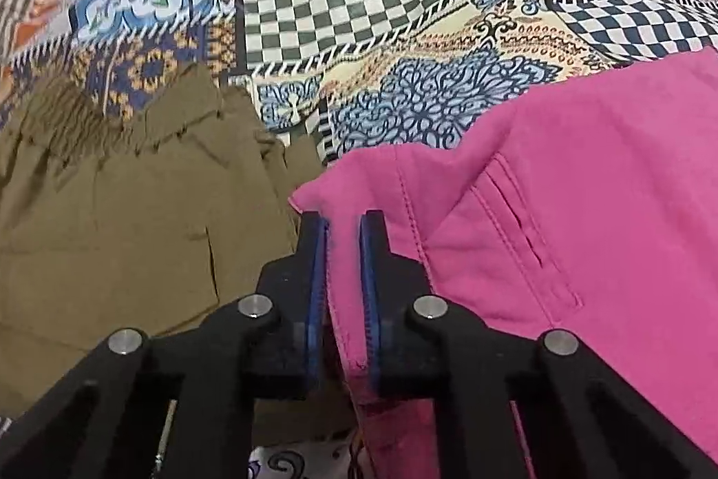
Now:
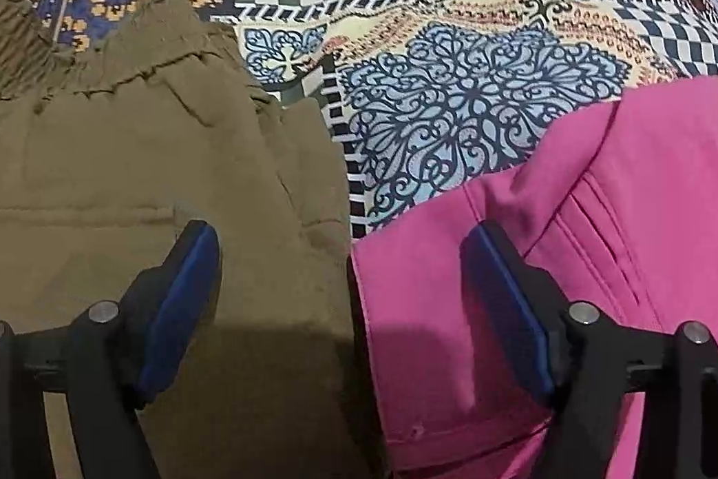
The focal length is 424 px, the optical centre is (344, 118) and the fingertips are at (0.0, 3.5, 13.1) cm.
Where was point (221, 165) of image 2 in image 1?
[239, 196]
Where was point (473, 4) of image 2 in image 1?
[440, 35]
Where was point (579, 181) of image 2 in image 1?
[490, 161]
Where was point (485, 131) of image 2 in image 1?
[428, 142]
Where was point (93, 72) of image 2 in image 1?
[139, 135]
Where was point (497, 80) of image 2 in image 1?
[441, 100]
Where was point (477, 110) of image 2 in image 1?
[423, 127]
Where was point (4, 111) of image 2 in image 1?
[73, 171]
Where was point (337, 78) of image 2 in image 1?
[329, 117]
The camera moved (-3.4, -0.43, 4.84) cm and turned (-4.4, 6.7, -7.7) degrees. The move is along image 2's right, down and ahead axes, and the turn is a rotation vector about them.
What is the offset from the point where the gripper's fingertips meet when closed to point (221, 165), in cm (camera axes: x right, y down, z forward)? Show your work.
Match in image 1: (239, 196)
Lens distortion: small
Without the rotation = (239, 196) rotated by (4.4, -6.7, 7.7) degrees = (178, 147)
Parallax in x = 178 − 221 = -43 px
Pixels from centre = 178 − 344 = -166 px
Depth = (focal length × move right − pixels from centre × move ahead) / parallax = (424 × (-3.4) − (-166) × 4.84) / (-43) = (-1441.6 − (-803.44)) / (-43) = -638.16 / (-43) = 14.8 cm
Right of the camera = (x − centre x) × depth / focal length = (221 − 344) × 14.8 / 424 = -4.3 cm
Down from the camera = (y − centre y) × depth / focal length = (165 − 118) × 14.8 / 424 = 1.6 cm
From the fingertips = (right, down, depth) − fingertips = (-4.3, 1.6, 14.8) − (0.0, 3.5, 13.1) = (-4.3, -1.9, 1.7) cm
Between the fingers? no
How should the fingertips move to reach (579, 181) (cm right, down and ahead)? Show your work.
Match in image 1: (490, 161)
Lens distortion: too large to triangulate
Depth ≈ 10.5 cm
Right of the camera ≈ 6.6 cm
Down from the camera ≈ 1.8 cm
From the fingertips = (right, down, depth) − fingertips = (6.6, 1.8, 10.5) − (0.0, 3.5, 13.1) = (6.6, -1.7, -2.6) cm
Between the fingers? no
